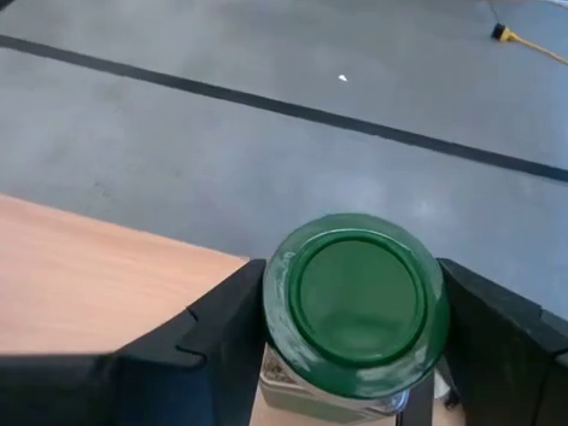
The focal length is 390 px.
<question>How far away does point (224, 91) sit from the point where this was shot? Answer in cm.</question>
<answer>165.4 cm</answer>
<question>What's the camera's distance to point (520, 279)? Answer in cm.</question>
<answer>124.9 cm</answer>
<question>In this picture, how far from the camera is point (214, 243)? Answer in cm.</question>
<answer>126.9 cm</answer>
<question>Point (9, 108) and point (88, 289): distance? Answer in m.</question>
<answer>1.648 m</answer>
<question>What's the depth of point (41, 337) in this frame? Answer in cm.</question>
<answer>19.7 cm</answer>
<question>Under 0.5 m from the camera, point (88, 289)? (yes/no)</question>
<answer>yes</answer>
